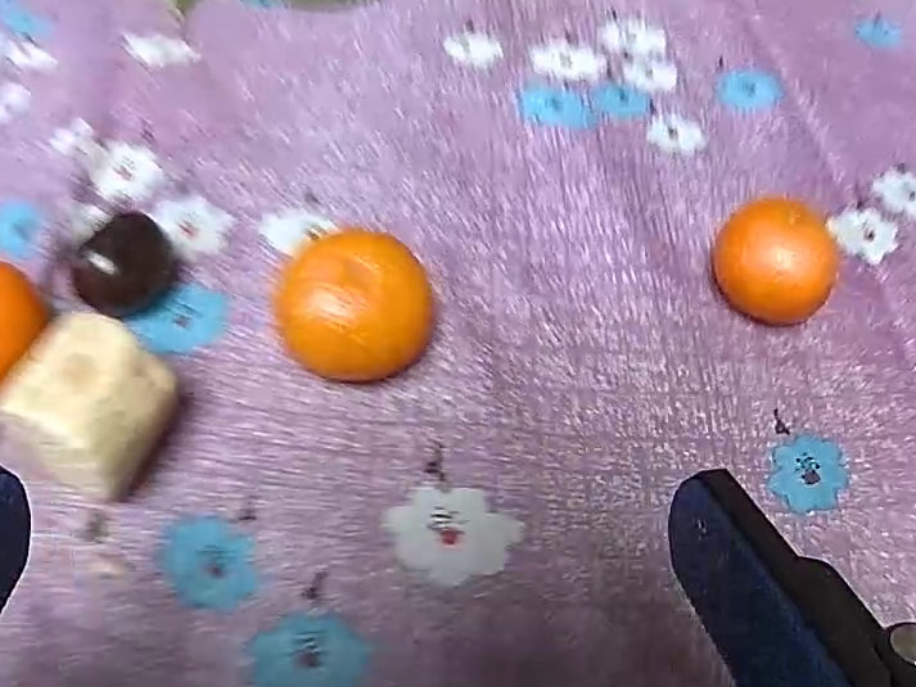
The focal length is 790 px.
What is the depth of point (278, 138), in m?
0.25
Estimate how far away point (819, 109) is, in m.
0.25
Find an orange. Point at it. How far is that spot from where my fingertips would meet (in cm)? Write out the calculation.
Where the fingertips would meet: at (354, 463), depth ≈ 12.9 cm
Orange: at (356, 294), depth ≈ 17.2 cm
Forward = object depth − fingertip depth = 17.2 − 12.9 = 4.3 cm
Right of the fingertips ≈ 0.1 cm
Down from the fingertips ≈ -2.6 cm
Total distance = √(forward² + right² + down²) = √(4.3² + 0.1² + (-2.6)²) = 5.0 cm
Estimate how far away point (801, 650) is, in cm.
6.6
